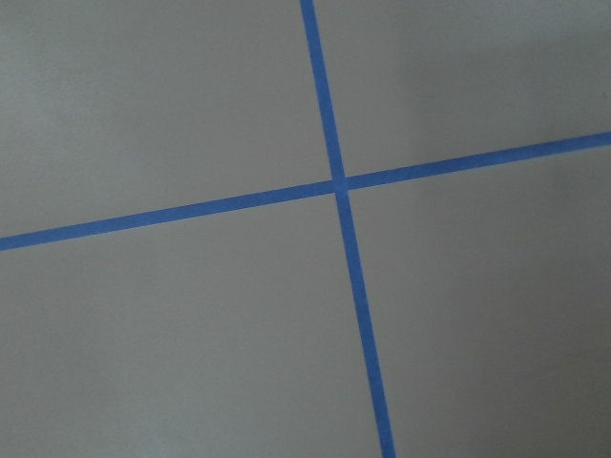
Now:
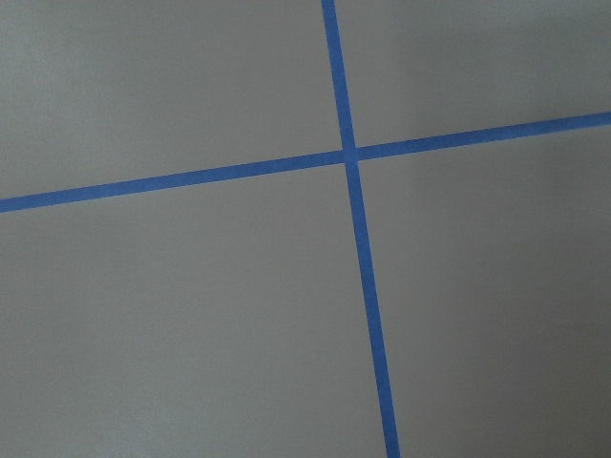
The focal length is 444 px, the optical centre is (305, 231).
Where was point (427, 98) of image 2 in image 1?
[416, 125]
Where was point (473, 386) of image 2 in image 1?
[473, 418]
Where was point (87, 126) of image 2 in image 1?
[78, 164]
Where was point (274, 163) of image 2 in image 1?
[264, 195]
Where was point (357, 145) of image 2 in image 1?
[347, 175]
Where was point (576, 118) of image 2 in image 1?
[572, 140]
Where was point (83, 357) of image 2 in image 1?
[79, 394]
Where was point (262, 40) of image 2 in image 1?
[248, 73]
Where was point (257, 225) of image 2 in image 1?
[248, 258]
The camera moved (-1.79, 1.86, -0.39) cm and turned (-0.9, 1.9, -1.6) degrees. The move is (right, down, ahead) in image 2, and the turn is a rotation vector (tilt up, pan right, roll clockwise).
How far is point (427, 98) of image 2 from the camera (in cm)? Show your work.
Same point in image 1: (416, 125)
Lens distortion: small
Without the rotation = (416, 125) rotated by (0.9, -1.9, 1.6) degrees = (404, 121)
Shift in x = 404 - 427 = -23 px
Pixels from centre = 404 - 305 = 99 px
Depth = (focal length * move right - pixels from centre * move ahead) / shift = (444 * (-1.79) - 99 * (-0.39)) / (-23) = (-794.76 - (-38.61)) / (-23) = -756.15 / (-23) = 32.9 cm
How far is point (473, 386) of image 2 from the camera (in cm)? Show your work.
Same point in image 1: (473, 418)
Lens distortion: small
Without the rotation = (473, 418) rotated by (0.9, -1.9, 1.6) degrees = (450, 412)
Shift in y = 412 - 386 = 26 px
Pixels from centre = 412 - 231 = 181 px
Depth = (focal length * move down - pixels from centre * move ahead) / shift = (444 * 1.86 - 181 * (-0.39)) / 26 = (825.84 - (-70.59)) / 26 = 896.43 / 26 = 34.5 cm
